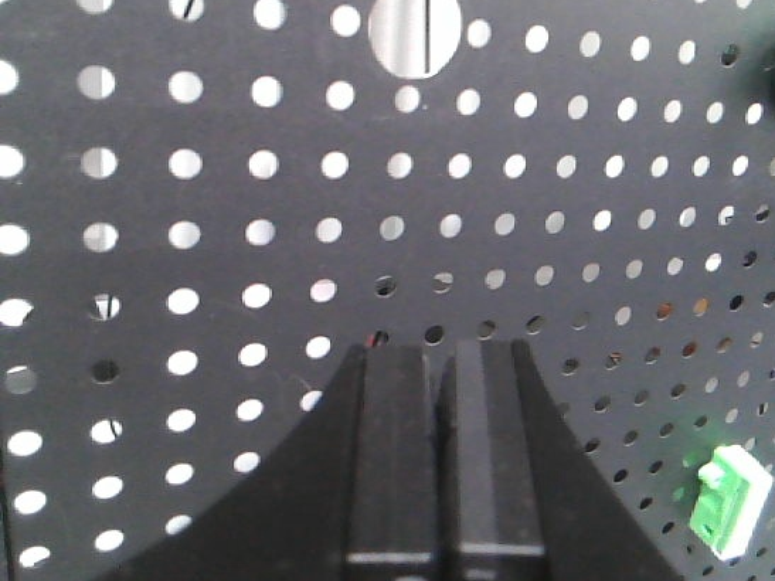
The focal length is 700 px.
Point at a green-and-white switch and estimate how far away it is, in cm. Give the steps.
Location: (730, 502)
Endpoints: (708, 546), (746, 451)
Size in pixels = √((746 - 708)² + (546 - 451)²) = 102 px
Actual size ≈ 3.9 cm
Distance = focal length · actual size / size in pixels = 700 · 3.9 / 102 = 26.8 cm
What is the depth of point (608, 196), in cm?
19.9
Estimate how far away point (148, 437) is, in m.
0.168
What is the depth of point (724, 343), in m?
0.244
